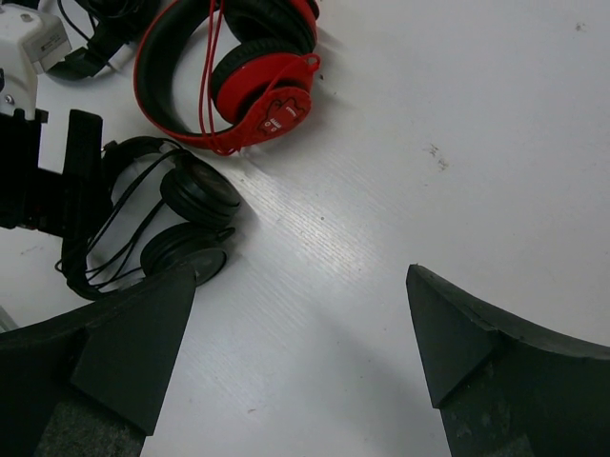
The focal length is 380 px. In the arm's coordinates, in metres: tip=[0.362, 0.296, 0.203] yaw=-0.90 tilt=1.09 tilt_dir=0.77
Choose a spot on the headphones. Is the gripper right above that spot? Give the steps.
Headphones: pixel (259, 86)
Going straight down, the gripper lands at: (349, 291)
Error right in the picture ≈ -0.057 m
Error up in the picture ≈ 0.152 m
Picture right, in the arm's axes = (cos(yaw), sin(yaw)) = (cos(-0.90), sin(-0.90)) = (0.622, -0.783)
Picture up, in the arm's axes = (-sin(yaw), cos(yaw)) = (0.783, 0.622)
Move = error right · picture right + error up · picture up = -0.057 · (0.622, -0.783) + 0.152 · (0.783, 0.622) = (0.084, 0.139) m
Target = tip + move = (0.362, 0.296) + (0.084, 0.139) = (0.446, 0.435) m
Length of the move = √(0.084² + 0.139²) = 0.162 m
Lined up (within 0.02 m)? 0.162 ≥ 0.02, so no
